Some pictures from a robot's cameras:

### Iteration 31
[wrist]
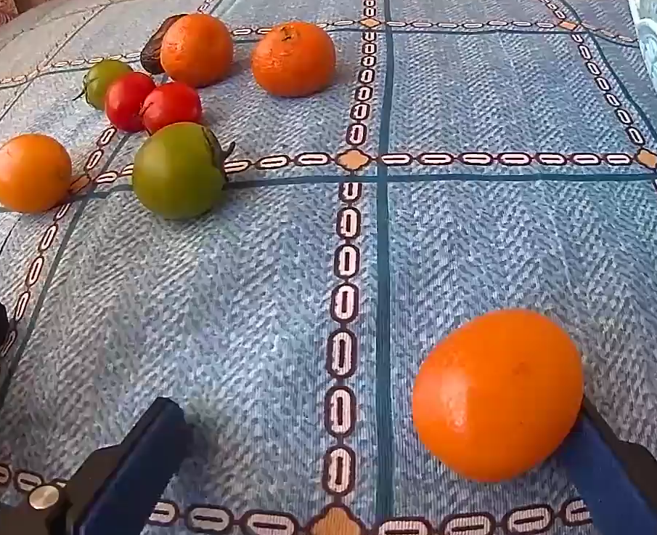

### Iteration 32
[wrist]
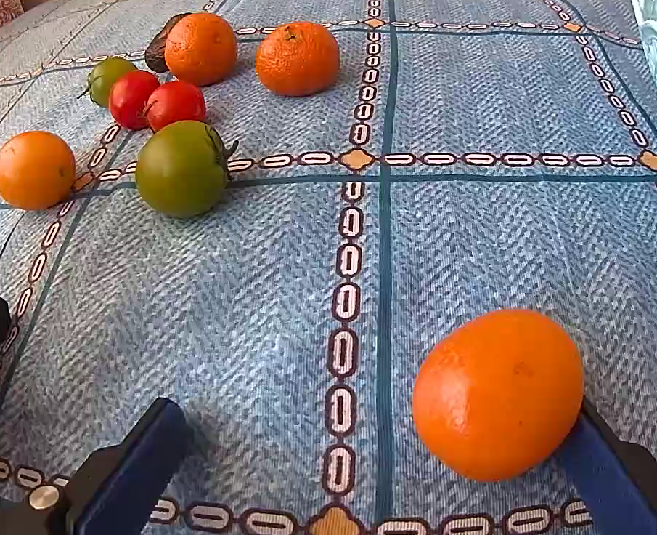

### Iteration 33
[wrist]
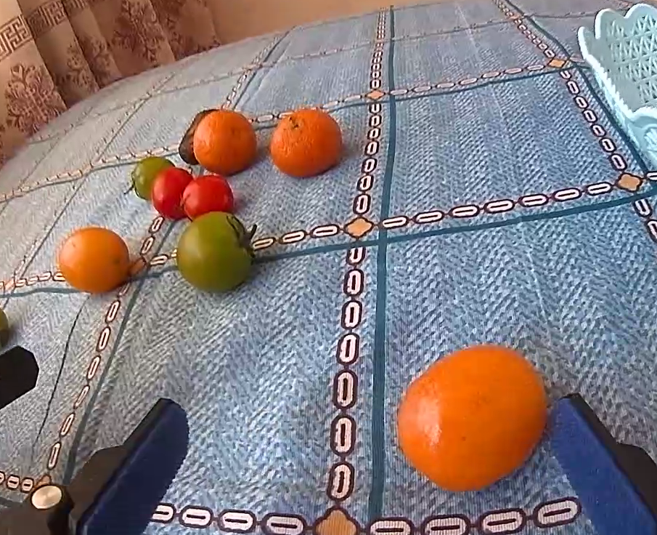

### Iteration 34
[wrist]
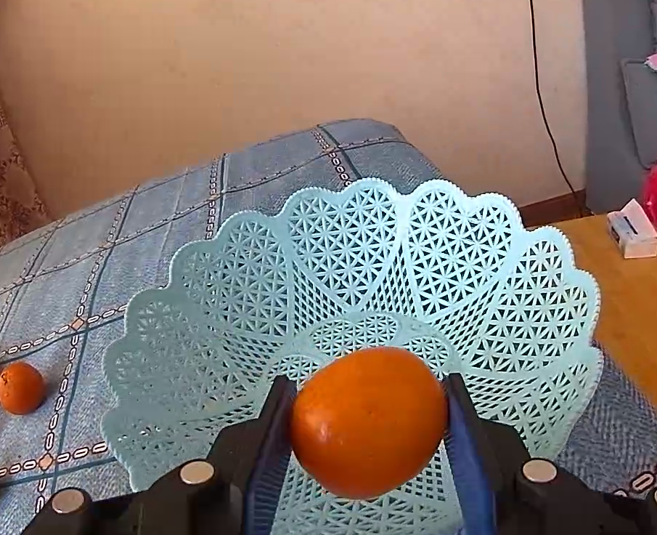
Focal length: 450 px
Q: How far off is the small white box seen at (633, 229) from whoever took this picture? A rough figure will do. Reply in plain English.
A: The depth is 841 millimetres.
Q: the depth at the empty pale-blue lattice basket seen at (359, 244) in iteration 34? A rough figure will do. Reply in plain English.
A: The depth is 272 millimetres.
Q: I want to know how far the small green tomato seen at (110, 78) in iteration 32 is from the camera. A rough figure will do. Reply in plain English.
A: It's about 204 millimetres away.
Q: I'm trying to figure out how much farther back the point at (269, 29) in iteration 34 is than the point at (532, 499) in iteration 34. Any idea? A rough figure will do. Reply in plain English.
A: The gap is 952 millimetres.
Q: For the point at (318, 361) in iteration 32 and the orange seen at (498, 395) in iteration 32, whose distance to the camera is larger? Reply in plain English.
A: The more distant is the point at (318, 361) in iteration 32.
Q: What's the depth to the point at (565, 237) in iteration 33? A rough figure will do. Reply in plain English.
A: I'd estimate 161 millimetres.
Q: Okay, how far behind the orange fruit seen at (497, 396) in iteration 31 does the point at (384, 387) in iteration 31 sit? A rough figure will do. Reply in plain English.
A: Roughly 30 millimetres.
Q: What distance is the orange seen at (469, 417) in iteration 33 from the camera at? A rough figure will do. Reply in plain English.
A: Around 103 millimetres.
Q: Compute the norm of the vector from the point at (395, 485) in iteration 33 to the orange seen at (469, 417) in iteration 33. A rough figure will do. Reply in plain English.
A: ~36 millimetres
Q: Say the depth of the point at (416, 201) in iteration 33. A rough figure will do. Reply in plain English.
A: 203 millimetres from the camera.
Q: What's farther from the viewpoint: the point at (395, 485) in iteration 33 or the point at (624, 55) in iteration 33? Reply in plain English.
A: The point at (624, 55) in iteration 33 is the more distant one.
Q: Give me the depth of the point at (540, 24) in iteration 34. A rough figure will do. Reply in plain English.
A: 1083 millimetres or so.
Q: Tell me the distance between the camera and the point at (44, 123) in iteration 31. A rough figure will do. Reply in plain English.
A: It's about 219 millimetres away.
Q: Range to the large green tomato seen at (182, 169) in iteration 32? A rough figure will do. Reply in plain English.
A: Looks like 142 millimetres.
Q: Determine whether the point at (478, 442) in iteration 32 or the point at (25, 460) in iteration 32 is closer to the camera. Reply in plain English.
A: The point at (478, 442) in iteration 32 is closer.
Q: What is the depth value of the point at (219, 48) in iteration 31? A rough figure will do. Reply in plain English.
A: The point at (219, 48) in iteration 31 sits about 205 millimetres away.
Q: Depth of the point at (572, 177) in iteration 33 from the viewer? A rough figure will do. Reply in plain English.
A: The point at (572, 177) in iteration 33 sits about 181 millimetres away.
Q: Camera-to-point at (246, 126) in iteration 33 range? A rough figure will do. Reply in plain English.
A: It's about 260 millimetres away.
